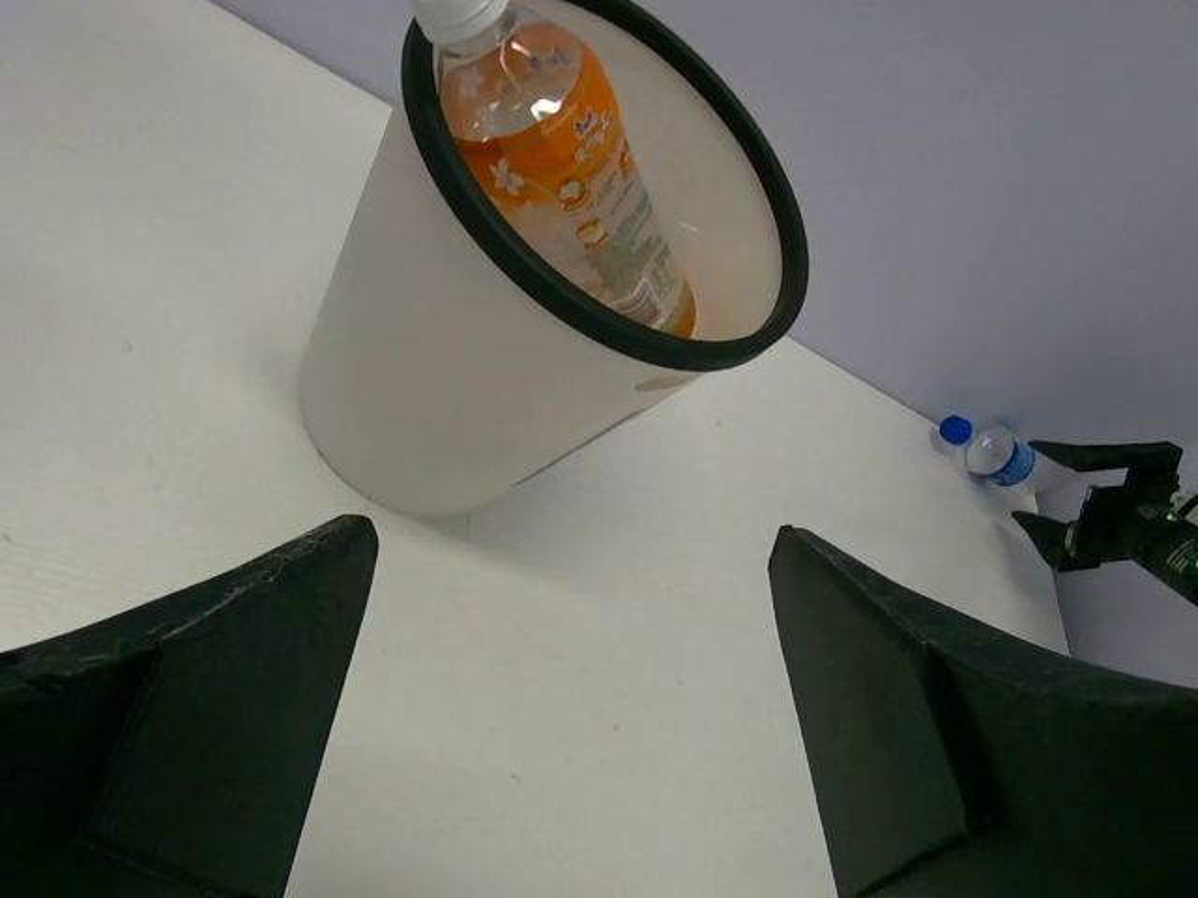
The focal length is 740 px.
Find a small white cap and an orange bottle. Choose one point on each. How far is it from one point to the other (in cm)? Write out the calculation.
Small white cap: at (438, 28), depth ≈ 22.4 cm
Orange bottle: at (530, 107), depth ≈ 23.9 cm
Offset across the image ≈ 3.2 cm
Depth offset = 23.9 - 22.4 = 1.5 cm
Distance = sqrt(offset across the image^2 + depth offset^2) = sqrt(3.2^2 + 1.5^2) = 3.5 cm
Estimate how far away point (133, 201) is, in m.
0.432
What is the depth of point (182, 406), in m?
0.401
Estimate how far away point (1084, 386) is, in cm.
77.6
